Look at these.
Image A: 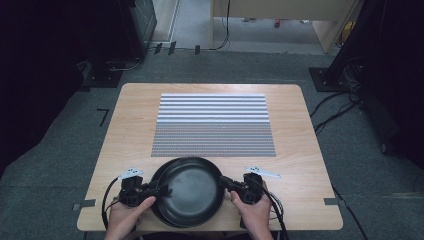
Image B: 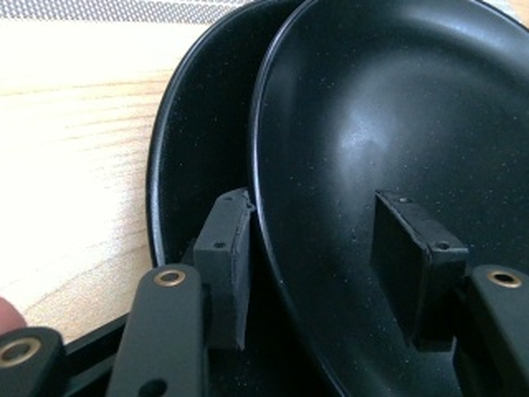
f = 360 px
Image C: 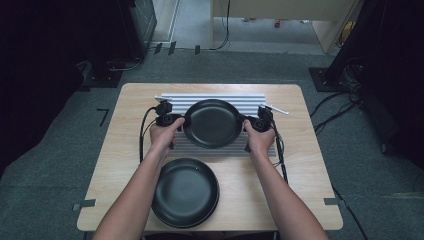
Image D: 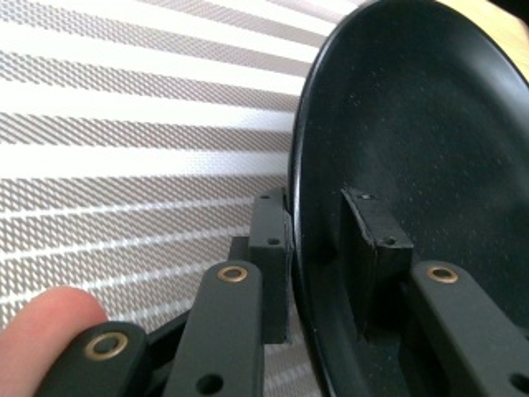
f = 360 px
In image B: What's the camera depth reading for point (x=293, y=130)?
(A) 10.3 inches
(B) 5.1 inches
(B) 5.1 inches
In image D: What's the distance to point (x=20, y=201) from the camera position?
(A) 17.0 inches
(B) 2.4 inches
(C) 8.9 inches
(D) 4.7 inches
(D) 4.7 inches
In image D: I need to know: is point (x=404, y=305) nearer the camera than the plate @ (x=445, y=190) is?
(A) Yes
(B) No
(A) Yes
